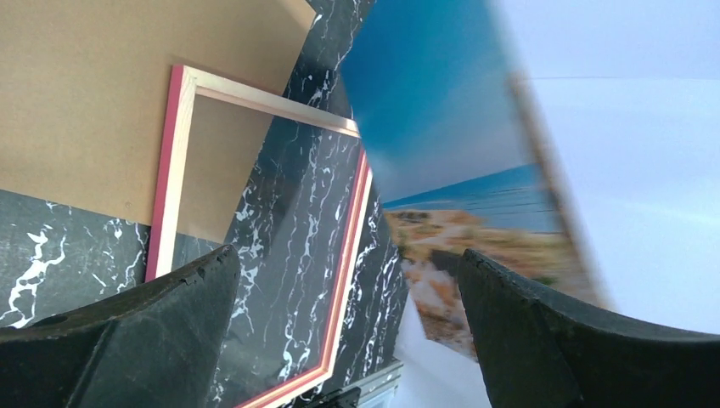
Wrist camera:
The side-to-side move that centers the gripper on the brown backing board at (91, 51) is 20.3 cm left.
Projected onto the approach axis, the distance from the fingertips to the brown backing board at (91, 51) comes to 19.3 cm.
